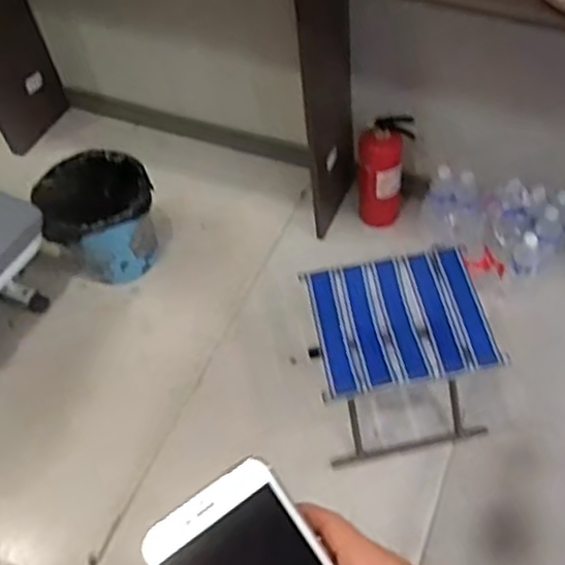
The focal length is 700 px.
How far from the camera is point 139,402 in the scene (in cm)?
162.9

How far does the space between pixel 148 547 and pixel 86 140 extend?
191.0cm

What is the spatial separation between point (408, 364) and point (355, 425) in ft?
0.81

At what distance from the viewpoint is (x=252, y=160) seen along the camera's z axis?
2062 millimetres

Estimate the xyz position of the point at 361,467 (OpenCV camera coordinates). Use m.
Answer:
(0.168, 0.378, 1.434)

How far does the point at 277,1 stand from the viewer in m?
1.50

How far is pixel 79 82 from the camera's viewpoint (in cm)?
203.1

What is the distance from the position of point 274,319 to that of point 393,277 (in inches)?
17.80

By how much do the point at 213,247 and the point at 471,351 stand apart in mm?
793

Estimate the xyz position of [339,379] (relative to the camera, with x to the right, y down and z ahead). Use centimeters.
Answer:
(10.7, 17.1, 124.3)

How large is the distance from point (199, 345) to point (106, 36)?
853 mm

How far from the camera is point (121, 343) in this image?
1.71 m

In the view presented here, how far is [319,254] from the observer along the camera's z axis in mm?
1830

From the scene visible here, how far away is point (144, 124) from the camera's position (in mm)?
2093

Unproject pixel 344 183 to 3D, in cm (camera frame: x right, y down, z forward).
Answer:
(16.9, -26.0, 180.6)

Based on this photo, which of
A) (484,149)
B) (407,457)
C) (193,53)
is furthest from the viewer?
(193,53)

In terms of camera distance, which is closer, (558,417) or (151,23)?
(558,417)

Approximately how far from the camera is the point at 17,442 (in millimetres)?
1629

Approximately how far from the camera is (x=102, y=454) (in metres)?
1.57

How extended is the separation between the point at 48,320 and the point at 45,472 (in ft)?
1.17

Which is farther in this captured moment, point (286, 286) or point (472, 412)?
point (286, 286)

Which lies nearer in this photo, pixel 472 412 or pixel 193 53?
pixel 472 412

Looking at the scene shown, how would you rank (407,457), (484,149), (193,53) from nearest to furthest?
(407,457)
(484,149)
(193,53)
